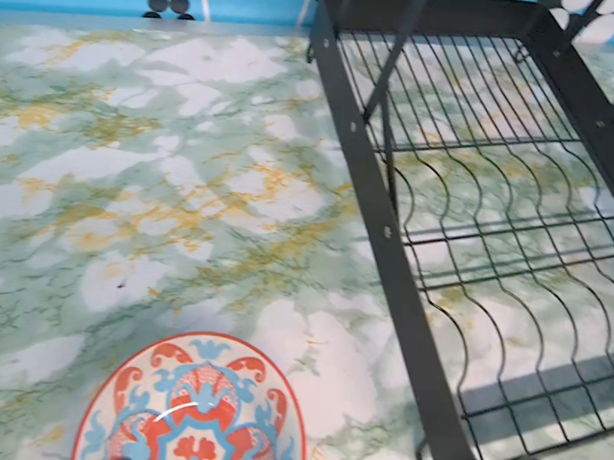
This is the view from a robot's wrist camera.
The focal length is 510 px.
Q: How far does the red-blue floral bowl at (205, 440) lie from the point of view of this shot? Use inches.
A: Approx. 12.9 inches
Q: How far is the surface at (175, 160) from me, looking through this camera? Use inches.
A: Approx. 17.0 inches
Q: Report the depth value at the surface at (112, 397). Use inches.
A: Approx. 11.5 inches
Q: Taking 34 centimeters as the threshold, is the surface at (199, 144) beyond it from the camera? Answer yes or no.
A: Yes
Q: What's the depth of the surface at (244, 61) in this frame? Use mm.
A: Approx. 506 millimeters
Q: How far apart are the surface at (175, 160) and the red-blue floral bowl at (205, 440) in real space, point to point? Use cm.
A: Approx. 21.3 centimeters
